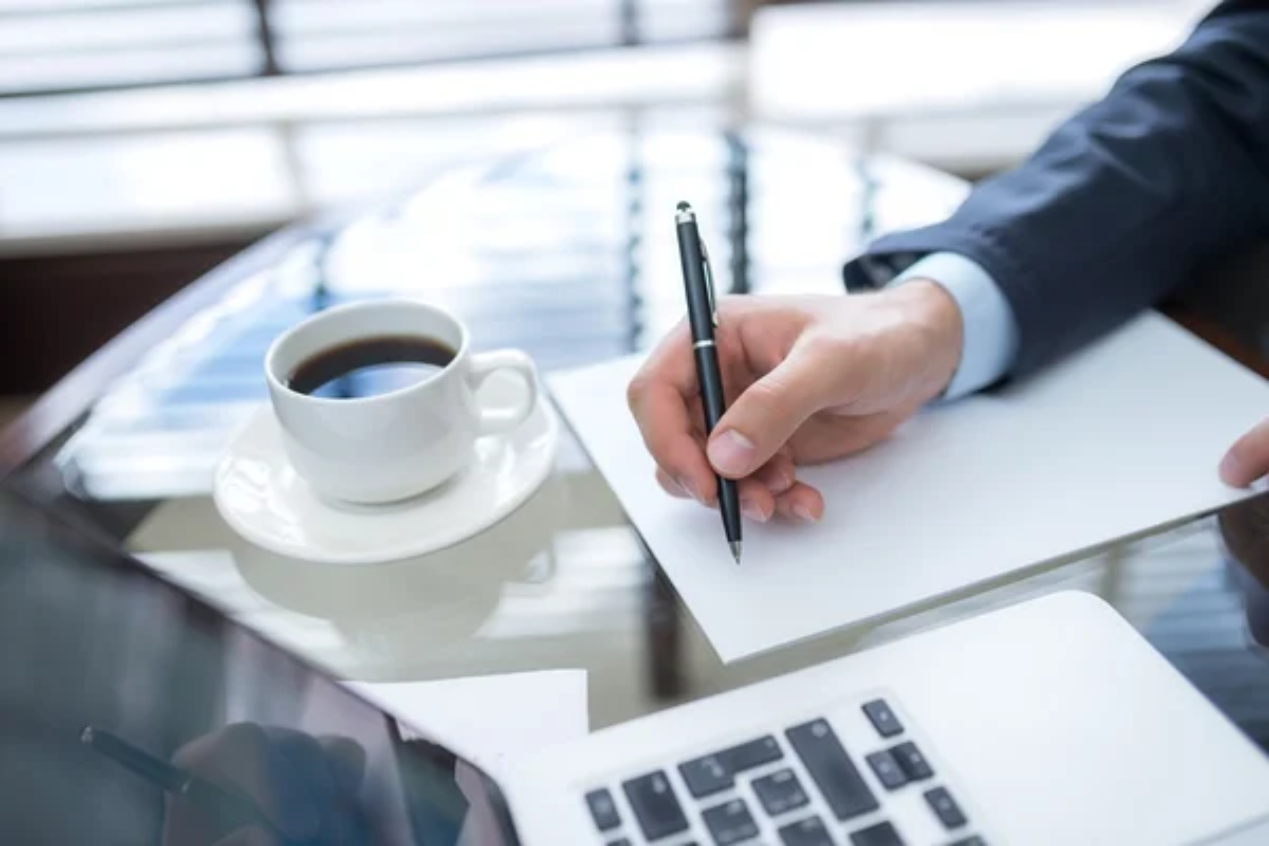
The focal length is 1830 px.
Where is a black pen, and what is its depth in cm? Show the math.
Position in the image: (705, 356)
Opposite edges: (684, 204), (739, 559)
Apparent size = √((739 - 684)² + (559 - 204)²) = 359 px
Real size ≈ 14.1 cm
Distance from the camera = focal length × real size / apparent size = 1830 × 14.1 / 359 = 71.9 cm
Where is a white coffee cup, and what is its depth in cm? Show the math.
Position in the image: (396, 417)
Opposite edges: (278, 417), (536, 388)
Apparent size = √((536 - 278)² + (417 - 388)²) = 260 px
Real size ≈ 10.0 cm
Distance from the camera = focal length × real size / apparent size = 1830 × 10.0 / 260 = 70.4 cm
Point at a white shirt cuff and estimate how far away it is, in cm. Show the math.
Position in the image: (973, 318)
Opposite edges: (946, 252), (995, 381)
Apparent size = √((995 - 946)² + (381 - 252)²) = 138 px
Real size ≈ 5.9 cm
Distance from the camera = focal length × real size / apparent size = 1830 × 5.9 / 138 = 78.2 cm
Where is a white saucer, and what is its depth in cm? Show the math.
Position in the image: (379, 527)
Opposite edges: (218, 510), (548, 472)
Apparent size = √((548 - 218)² + (510 - 472)²) = 332 px
Real size ≈ 13.0 cm
Distance from the camera = focal length × real size / apparent size = 1830 × 13.0 / 332 = 71.7 cm
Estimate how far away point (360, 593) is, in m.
0.69
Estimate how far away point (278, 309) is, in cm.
86.6
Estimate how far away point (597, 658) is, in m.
0.67
